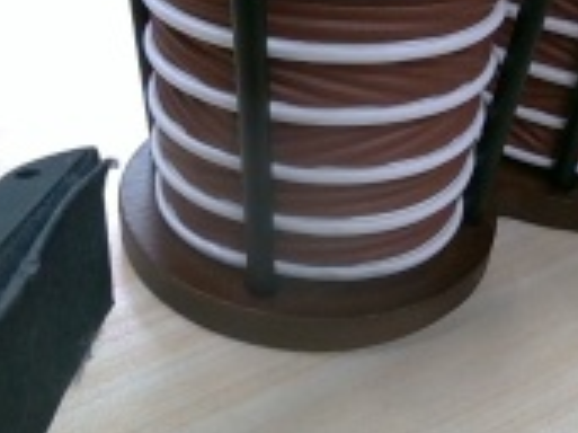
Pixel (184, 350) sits 17.7 cm from the camera.
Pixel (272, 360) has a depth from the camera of 17.6 cm.
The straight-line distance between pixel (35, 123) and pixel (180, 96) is 10.9 cm.
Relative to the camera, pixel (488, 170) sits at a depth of 19.5 cm.
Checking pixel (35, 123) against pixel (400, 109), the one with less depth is pixel (400, 109).
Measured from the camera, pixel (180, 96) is 16.6 cm away.
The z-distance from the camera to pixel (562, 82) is 20.6 cm.
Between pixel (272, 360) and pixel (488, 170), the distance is 7.6 cm.
